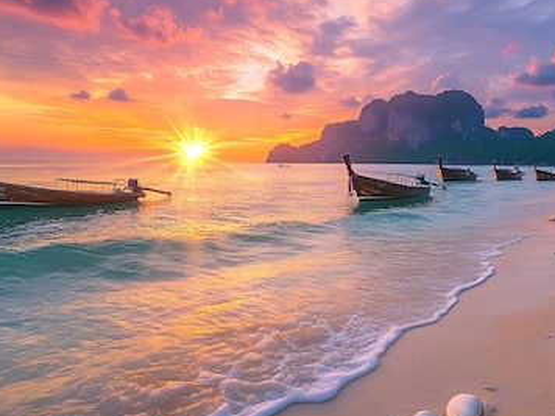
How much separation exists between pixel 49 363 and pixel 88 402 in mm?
1467

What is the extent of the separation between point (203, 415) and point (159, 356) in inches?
69.6

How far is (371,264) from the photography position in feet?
33.4

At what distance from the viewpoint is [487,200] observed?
1136 inches

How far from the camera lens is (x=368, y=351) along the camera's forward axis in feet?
15.5

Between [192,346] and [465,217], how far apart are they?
1744 cm

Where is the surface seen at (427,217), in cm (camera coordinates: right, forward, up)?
(784, 2041, -48)

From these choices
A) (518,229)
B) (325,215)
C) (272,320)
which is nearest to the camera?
(272,320)

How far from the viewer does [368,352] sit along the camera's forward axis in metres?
4.66

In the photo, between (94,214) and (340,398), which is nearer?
(340,398)

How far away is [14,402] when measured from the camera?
184 inches

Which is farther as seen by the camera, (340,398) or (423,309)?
(423,309)

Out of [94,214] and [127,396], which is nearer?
[127,396]

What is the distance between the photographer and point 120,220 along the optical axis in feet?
77.6

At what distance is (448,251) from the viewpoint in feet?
36.0

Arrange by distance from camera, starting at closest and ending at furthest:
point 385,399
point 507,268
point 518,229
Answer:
point 385,399 → point 507,268 → point 518,229

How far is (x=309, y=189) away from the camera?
5176 centimetres

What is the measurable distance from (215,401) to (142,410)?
25.9 inches

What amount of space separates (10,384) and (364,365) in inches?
153

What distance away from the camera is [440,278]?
7944 millimetres

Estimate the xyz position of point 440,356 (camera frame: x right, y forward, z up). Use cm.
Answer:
(178, 427, -161)

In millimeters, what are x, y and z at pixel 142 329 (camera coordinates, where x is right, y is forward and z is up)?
(-1909, 6627, -1793)

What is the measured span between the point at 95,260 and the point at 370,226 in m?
10.6
